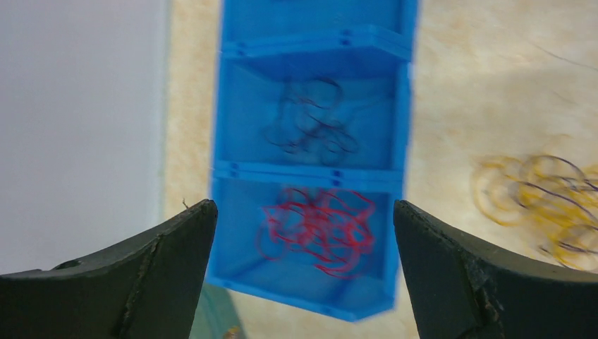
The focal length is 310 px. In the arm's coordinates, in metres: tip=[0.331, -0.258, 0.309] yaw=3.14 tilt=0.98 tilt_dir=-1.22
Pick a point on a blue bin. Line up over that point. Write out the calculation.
Blue bin: at (366, 66)
Spot straight below the gripper: (394, 190)
Gap right in the image ≈ -0.037 m
Gap up in the image ≈ 0.154 m
Image right, in the arm's axes = (cos(yaw), sin(yaw)) = (cos(3.14), sin(3.14)) = (-1.000, 0.002)
Image up, in the arm's axes = (-sin(yaw), cos(yaw)) = (-0.002, -1.000)
Move = gap right × image right + gap up × image up = -0.037 × (-1.000, 0.002) + 0.154 × (-0.002, -1.000) = (0.037, -0.154) m
Target = tip + move = (0.331, -0.258) + (0.037, -0.154) = (0.368, -0.412) m
Distance to move = √(0.037² + (-0.154)²) = 0.158 m
Lined up before the move (within 0.02 m)? 0.158 ≥ 0.02, so no
